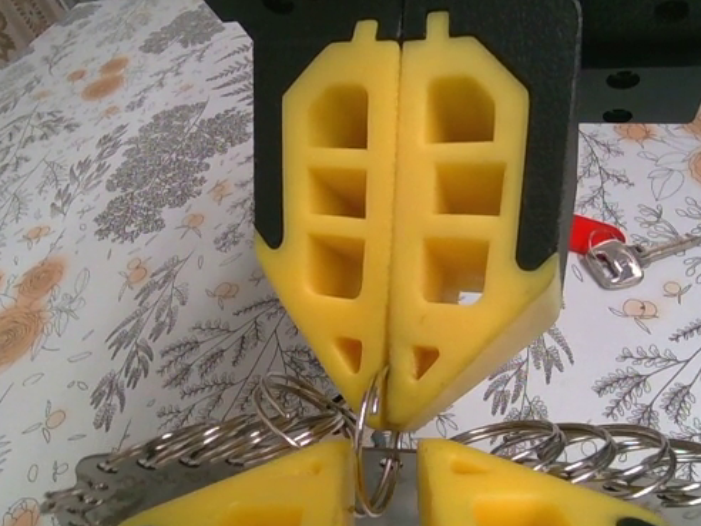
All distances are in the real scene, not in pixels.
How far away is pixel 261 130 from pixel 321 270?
0.086 feet

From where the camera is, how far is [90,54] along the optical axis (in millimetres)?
574

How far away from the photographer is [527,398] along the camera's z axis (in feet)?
0.722

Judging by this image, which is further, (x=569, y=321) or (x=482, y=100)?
(x=569, y=321)

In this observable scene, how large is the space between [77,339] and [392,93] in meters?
0.273

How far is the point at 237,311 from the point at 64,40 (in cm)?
49.9

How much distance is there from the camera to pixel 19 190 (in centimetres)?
42.3

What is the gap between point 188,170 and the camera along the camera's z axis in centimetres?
38.9

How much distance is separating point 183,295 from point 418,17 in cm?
25.0

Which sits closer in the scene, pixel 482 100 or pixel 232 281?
pixel 482 100

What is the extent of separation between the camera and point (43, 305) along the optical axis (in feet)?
1.075

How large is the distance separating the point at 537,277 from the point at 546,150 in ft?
0.059

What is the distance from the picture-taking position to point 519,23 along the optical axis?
0.077 metres

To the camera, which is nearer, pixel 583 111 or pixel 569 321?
pixel 583 111

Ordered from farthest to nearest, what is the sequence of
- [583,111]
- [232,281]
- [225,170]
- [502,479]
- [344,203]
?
1. [225,170]
2. [232,281]
3. [583,111]
4. [344,203]
5. [502,479]

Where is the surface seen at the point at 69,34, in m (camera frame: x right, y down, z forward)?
(-0.315, -0.255, 0.629)

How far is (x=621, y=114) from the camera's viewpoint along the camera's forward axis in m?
0.126

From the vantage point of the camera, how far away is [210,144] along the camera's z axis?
40.4cm

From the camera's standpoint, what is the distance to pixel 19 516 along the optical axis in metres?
0.239

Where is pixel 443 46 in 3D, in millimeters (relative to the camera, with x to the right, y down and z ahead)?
(14, -32, 82)

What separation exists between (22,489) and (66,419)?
3.3 centimetres

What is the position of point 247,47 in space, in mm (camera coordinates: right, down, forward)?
(-93, -194, 503)

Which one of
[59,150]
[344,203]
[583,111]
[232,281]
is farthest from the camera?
[59,150]
